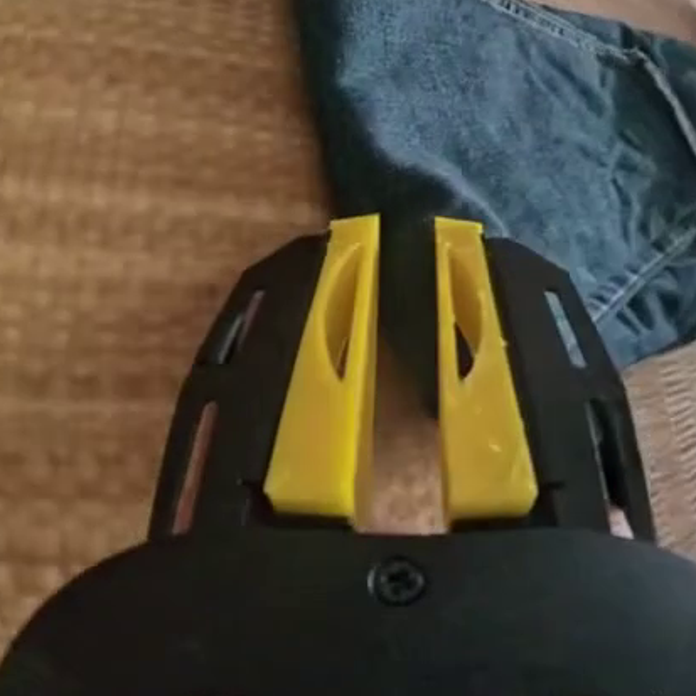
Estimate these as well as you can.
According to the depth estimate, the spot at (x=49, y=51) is 7.1 inches from the camera.
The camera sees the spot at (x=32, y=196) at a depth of 7.0 inches.
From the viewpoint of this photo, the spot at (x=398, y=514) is 9.0 inches away.
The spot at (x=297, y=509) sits 2.8 inches from the camera.
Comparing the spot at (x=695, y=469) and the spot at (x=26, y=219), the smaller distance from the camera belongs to the spot at (x=26, y=219).
